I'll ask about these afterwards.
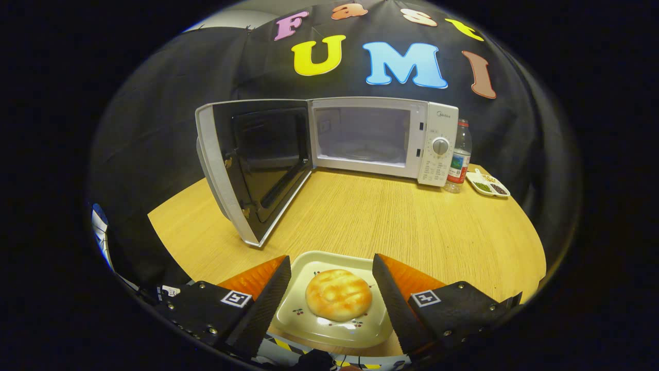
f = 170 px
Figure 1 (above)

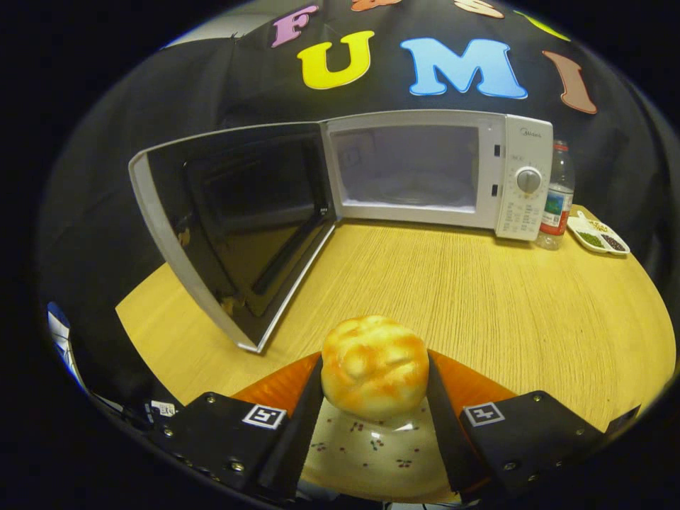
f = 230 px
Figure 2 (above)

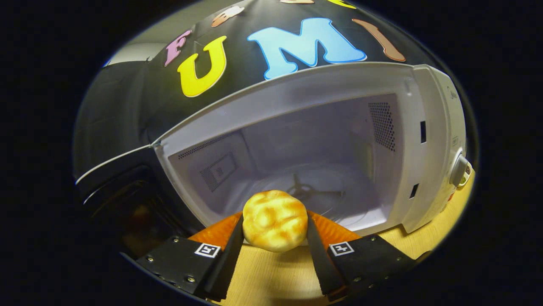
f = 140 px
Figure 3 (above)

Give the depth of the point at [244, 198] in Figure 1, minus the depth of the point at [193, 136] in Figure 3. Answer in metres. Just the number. 0.084
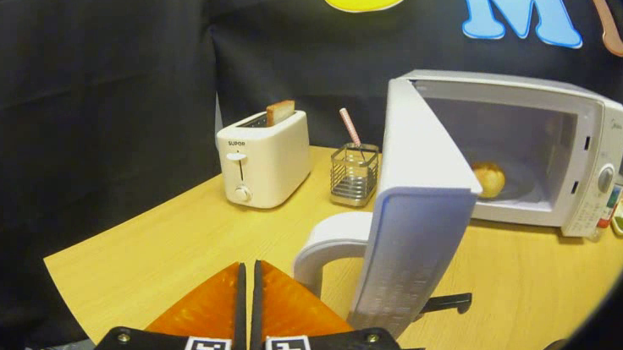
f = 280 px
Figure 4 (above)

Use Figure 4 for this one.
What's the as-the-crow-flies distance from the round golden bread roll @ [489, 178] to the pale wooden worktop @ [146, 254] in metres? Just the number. 0.543
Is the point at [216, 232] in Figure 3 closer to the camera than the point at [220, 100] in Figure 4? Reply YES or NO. YES
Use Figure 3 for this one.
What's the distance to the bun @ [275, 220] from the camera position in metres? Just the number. 0.102
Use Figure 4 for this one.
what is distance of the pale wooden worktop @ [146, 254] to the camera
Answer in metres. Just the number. 0.362
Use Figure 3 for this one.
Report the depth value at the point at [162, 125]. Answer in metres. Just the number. 0.548
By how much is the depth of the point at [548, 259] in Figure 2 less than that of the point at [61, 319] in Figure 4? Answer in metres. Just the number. 0.252
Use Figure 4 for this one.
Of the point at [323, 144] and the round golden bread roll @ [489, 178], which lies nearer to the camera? round golden bread roll @ [489, 178]
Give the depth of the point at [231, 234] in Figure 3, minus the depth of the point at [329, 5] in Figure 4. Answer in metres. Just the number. -0.561
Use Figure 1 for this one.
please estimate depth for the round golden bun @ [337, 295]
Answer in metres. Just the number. 0.137
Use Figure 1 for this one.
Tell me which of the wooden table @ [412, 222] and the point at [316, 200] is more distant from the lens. point at [316, 200]
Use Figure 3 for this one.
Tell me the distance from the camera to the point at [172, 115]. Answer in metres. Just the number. 0.514
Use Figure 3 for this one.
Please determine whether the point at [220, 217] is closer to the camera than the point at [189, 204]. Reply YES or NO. NO
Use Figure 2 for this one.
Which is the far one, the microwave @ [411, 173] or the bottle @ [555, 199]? microwave
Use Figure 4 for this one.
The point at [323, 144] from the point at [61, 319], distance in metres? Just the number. 1.147
